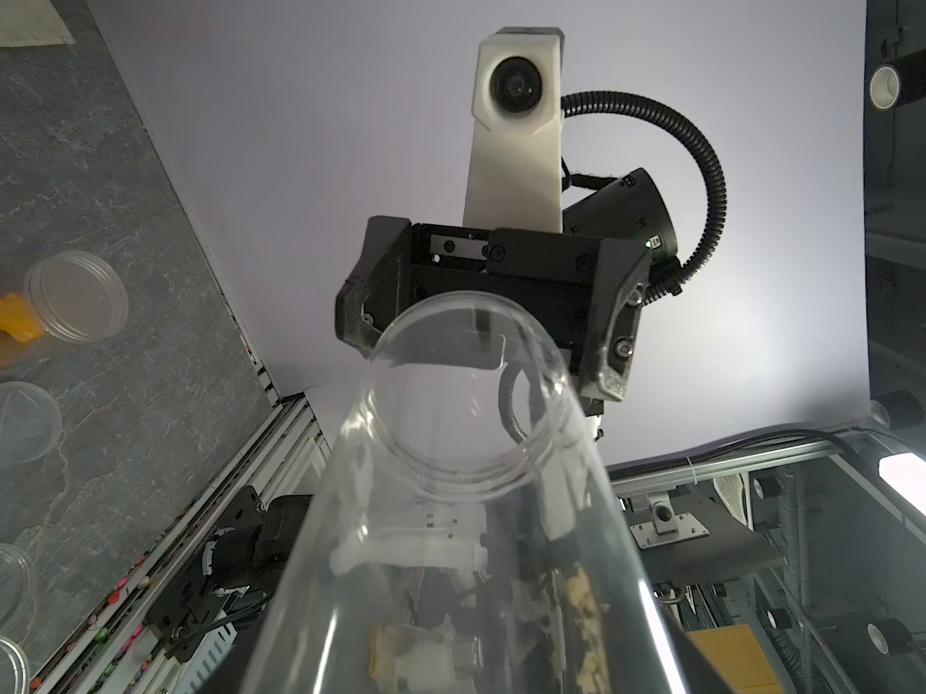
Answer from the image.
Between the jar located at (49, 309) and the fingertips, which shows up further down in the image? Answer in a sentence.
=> The fingertips are further down in the image.
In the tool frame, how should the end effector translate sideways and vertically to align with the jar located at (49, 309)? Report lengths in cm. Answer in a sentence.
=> It's 27.7 centimetres left and 2.8 centimetres down.
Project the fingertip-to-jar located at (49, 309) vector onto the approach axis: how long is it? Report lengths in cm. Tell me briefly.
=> 22.9 centimetres more.
